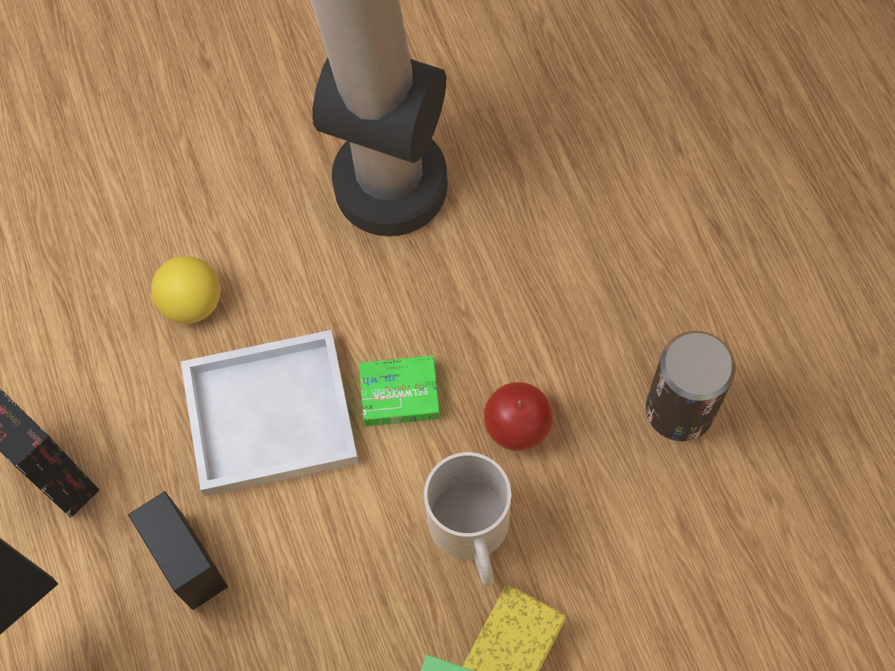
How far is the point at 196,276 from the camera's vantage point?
4.216 feet

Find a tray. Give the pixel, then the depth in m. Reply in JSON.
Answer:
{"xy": [268, 413], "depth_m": 1.293}

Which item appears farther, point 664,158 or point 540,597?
point 664,158

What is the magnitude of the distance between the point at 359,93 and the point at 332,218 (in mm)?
244

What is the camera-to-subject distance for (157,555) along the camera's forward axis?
116.0 centimetres

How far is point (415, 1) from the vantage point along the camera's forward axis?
1.478 m

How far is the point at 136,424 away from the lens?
1.295 m

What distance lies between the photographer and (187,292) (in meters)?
1.280

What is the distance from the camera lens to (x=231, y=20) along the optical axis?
58.05 inches

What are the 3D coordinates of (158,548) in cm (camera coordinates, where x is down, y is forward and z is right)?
(18.5, 116.3, -25.1)

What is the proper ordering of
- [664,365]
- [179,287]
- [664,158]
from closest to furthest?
[664,365] → [179,287] → [664,158]

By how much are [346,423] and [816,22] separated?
0.678m

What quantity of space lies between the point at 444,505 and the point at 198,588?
237 mm

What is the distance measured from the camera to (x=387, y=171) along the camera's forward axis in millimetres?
1289

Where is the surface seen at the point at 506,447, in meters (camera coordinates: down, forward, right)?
(0.104, 1.247, 0.054)

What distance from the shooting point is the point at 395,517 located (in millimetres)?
1253

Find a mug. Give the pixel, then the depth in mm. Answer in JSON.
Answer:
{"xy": [468, 508], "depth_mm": 1251}

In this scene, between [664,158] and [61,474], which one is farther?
[664,158]

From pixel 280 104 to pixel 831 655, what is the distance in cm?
78.1
